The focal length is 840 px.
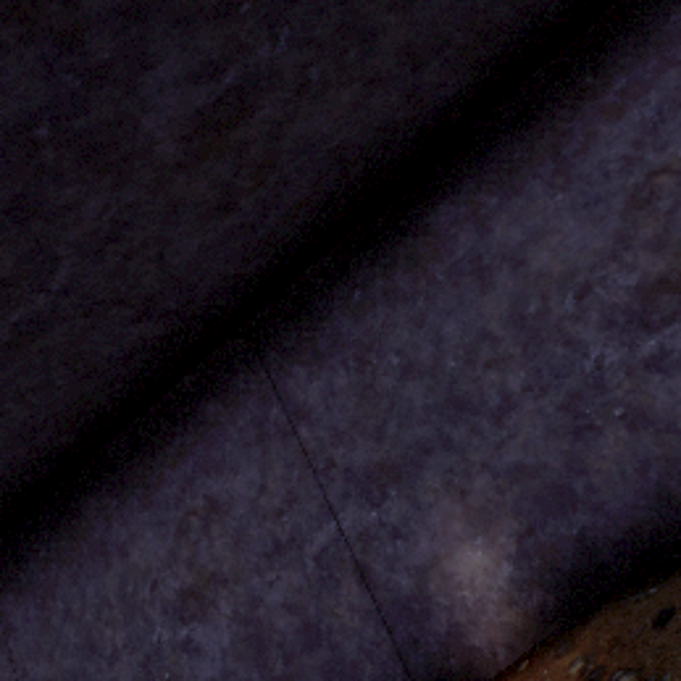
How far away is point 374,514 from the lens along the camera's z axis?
5.58 m

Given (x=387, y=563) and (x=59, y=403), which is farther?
(x=59, y=403)

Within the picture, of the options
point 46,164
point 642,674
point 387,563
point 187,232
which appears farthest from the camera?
point 387,563

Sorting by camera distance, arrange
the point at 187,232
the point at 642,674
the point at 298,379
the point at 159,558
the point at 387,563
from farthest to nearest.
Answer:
1. the point at 159,558
2. the point at 298,379
3. the point at 387,563
4. the point at 187,232
5. the point at 642,674

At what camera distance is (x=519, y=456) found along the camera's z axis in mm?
5088

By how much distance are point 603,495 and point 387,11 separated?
2.79 meters

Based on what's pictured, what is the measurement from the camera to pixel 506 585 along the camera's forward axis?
16.6 ft

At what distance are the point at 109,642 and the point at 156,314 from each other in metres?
3.08

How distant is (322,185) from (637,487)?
2482 millimetres

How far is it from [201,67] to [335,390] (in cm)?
258

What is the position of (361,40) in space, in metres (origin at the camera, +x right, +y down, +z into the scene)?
(0.08, -1.50, 4.32)

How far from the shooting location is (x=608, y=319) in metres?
4.89

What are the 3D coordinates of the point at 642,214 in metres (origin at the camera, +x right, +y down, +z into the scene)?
(1.60, -0.67, 4.85)

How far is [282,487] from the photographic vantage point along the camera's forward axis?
6011mm

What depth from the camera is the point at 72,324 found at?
17.3ft

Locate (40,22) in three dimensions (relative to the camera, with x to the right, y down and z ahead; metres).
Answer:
(-1.23, -1.29, 3.31)

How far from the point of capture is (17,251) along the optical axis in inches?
174

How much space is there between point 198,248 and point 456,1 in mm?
2013

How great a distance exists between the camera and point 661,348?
4.73 meters

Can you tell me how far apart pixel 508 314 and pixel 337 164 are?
1.36 metres

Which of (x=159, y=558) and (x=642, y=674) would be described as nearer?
(x=642, y=674)

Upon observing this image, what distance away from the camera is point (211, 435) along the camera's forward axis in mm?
6441
